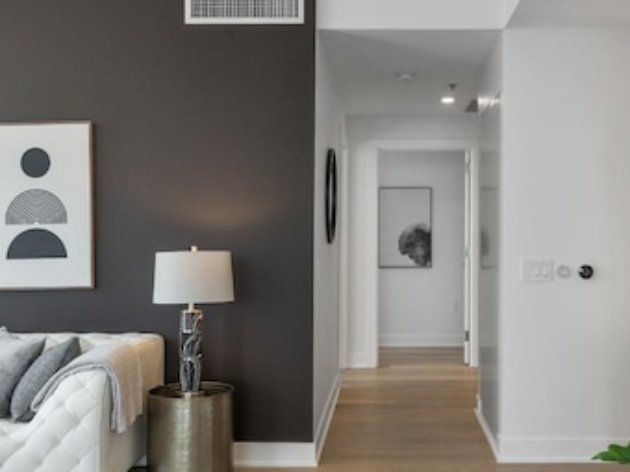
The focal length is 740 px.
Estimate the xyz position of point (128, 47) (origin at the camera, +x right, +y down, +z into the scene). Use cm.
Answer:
(-102, -104, 416)

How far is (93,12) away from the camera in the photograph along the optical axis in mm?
4173

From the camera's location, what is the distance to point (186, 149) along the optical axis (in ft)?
13.6

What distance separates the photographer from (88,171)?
411 centimetres

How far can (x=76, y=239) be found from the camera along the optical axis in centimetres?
410

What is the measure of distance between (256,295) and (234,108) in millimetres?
1046

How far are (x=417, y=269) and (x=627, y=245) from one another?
192 inches

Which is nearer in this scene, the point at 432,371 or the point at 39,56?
the point at 39,56

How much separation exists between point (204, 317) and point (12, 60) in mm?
1772

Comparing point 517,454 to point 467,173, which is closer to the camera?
point 517,454

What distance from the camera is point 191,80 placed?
13.6ft

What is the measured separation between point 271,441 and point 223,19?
2.35 meters

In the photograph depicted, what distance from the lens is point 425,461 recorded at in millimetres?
4092

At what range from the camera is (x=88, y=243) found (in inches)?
161

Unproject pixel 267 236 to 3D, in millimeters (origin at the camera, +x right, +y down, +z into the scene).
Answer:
(-259, 1, 4109)

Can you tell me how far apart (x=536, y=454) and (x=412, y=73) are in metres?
2.71

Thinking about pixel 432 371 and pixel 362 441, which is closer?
pixel 362 441

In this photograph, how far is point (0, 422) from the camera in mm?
3345

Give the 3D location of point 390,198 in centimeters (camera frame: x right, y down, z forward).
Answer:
(93, -45, 900)

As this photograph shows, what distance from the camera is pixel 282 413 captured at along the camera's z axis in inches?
161

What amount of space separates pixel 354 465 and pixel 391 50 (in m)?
2.52
